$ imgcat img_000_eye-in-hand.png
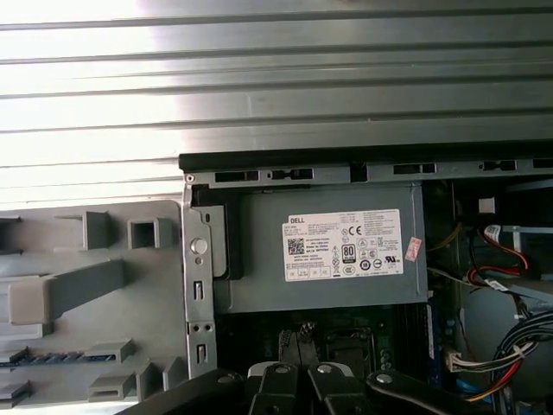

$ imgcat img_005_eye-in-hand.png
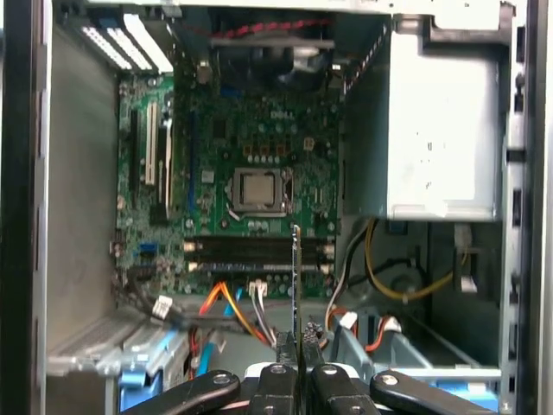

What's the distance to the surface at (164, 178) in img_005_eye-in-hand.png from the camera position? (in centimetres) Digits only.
30.7
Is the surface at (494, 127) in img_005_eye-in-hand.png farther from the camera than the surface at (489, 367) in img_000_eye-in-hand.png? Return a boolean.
False
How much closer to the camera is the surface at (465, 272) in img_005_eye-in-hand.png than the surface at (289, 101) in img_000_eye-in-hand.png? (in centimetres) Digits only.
13.5
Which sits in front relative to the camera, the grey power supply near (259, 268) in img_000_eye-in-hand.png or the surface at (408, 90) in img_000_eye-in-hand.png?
grey power supply near (259, 268) in img_000_eye-in-hand.png
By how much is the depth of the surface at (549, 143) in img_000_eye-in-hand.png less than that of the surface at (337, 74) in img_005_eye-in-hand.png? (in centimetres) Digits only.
12.9
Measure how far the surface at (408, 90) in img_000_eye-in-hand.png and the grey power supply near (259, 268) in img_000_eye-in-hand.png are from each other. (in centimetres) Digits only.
28.8
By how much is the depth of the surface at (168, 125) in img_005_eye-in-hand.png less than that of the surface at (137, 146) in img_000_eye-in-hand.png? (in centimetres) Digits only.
6.8
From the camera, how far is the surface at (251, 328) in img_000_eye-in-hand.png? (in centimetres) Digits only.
35.8
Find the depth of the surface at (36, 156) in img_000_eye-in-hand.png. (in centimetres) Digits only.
37.4
